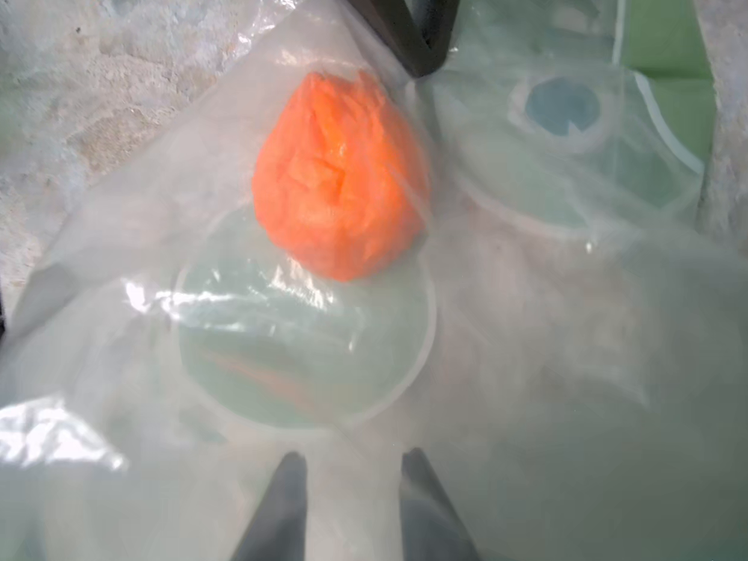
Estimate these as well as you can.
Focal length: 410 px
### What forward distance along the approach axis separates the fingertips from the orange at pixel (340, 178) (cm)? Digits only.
6.3

